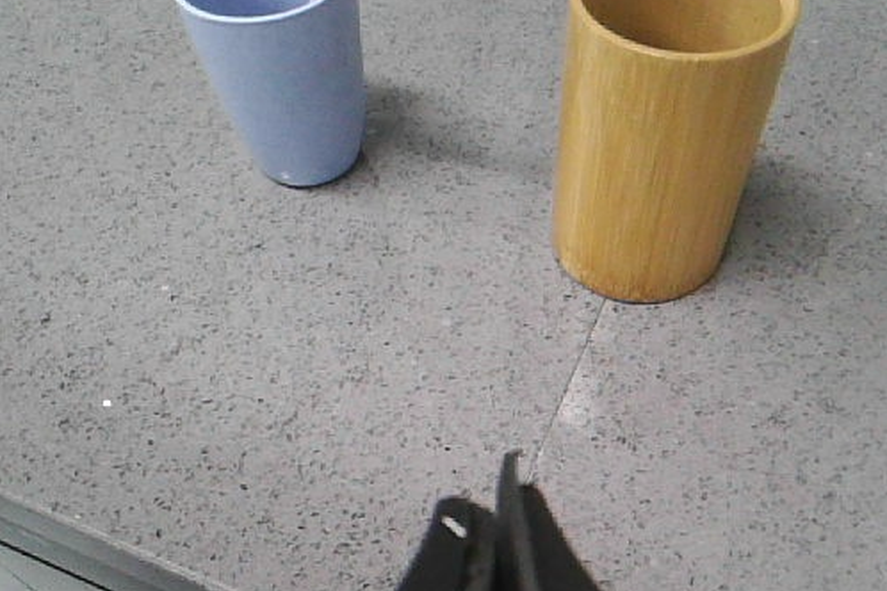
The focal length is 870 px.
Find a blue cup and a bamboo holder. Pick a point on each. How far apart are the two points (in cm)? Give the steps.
Blue cup: at (280, 52), depth ≈ 36.9 cm
Bamboo holder: at (681, 16), depth ≈ 35.6 cm
Offset across the image ≈ 16.5 cm
Depth offset = 36.9 - 35.6 = 1.3 cm
Total distance = sqrt(offset across the image^2 + depth offset^2) = sqrt(16.5^2 + 1.3^2) = 16.6 cm
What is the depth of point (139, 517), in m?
0.342
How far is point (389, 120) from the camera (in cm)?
47.9
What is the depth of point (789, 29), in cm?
30.2
